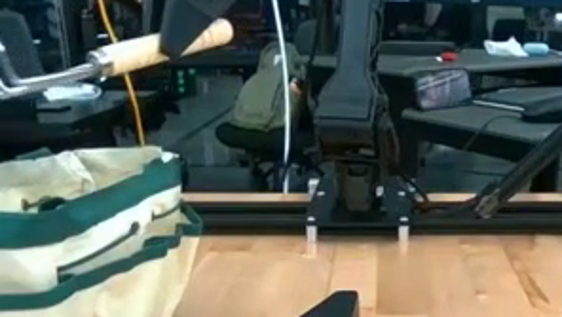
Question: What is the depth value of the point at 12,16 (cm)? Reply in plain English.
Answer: From the lens, the point at 12,16 is about 303.0 centimeters away.

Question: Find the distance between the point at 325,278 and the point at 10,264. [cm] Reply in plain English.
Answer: The 3D distance between the point at 325,278 and the point at 10,264 comes to 31.3 centimeters.

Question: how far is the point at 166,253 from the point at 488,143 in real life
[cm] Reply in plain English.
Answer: The distance from the point at 488,143 to the point at 166,253 is 72.6 centimeters.

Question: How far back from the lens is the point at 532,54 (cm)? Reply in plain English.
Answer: The picture puts the point at 532,54 at a depth of 144.5 centimeters.

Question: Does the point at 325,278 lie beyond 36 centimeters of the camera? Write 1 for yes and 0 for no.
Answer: 1

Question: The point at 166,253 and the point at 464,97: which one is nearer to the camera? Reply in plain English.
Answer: The point at 166,253 and the point at 464,97 differ in depth, and the closer of them is the point at 166,253.

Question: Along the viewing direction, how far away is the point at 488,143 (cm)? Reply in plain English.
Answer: The camera's distance to the point at 488,143 comes out to 103.2 centimeters.

